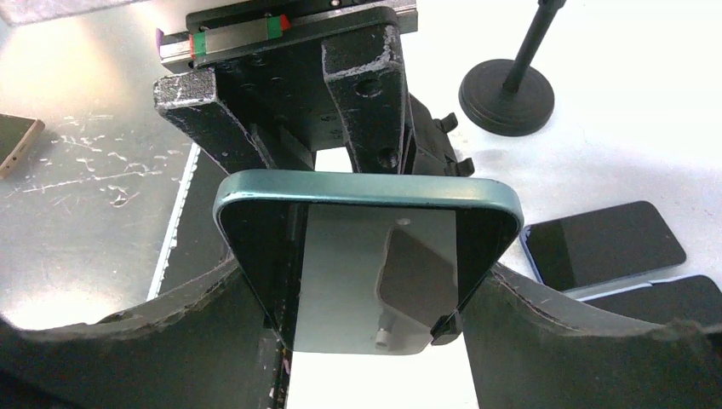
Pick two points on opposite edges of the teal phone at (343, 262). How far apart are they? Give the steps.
True span ≈ 6.8 cm
Edges: (236, 258), (489, 268)
Span in pixels = √((489 − 236)² + (268 − 258)²) = 253 px
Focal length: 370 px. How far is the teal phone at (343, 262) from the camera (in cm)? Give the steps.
Distance from the camera = focal length × true span ÷ span in pixels = 370 × 6.8 ÷ 253 = 9.9 cm
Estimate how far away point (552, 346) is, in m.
0.07
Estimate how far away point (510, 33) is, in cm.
50.0
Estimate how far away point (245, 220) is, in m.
0.08
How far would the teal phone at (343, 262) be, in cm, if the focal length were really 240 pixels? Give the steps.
Distance from the camera = focal length × true span ÷ span in pixels = 240 × 6.8 ÷ 253 = 6.5 cm
